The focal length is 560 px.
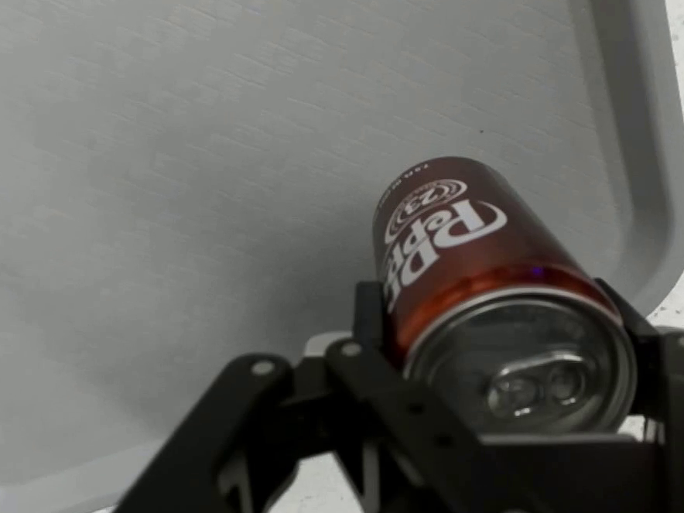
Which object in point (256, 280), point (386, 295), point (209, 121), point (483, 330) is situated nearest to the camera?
point (483, 330)

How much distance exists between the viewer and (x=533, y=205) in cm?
24.0

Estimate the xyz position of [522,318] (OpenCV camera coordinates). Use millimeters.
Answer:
(41, 14, 126)

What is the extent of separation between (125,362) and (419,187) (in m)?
0.181

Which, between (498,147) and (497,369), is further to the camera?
(498,147)

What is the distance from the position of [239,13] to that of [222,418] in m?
0.161

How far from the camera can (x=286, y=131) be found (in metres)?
0.229

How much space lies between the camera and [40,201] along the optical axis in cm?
24.5

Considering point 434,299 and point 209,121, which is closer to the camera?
point 434,299

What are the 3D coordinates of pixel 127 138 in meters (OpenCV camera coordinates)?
(-0.086, -0.048, 0.232)

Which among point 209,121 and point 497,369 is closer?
point 497,369

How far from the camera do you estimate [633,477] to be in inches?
3.28

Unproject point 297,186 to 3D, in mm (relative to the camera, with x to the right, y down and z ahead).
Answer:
(-19, -29, 239)

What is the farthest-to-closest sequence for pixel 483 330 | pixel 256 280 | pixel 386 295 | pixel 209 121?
pixel 256 280, pixel 209 121, pixel 386 295, pixel 483 330

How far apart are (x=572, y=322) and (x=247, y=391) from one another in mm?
73

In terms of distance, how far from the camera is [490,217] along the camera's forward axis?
0.493 ft

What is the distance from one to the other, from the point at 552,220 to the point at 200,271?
15.8 cm

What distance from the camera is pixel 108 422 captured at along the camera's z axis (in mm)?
298

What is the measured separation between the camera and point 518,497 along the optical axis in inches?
2.82

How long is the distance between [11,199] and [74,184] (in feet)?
0.091

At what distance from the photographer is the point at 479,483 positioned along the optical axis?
0.075 m

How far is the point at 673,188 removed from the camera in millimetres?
218
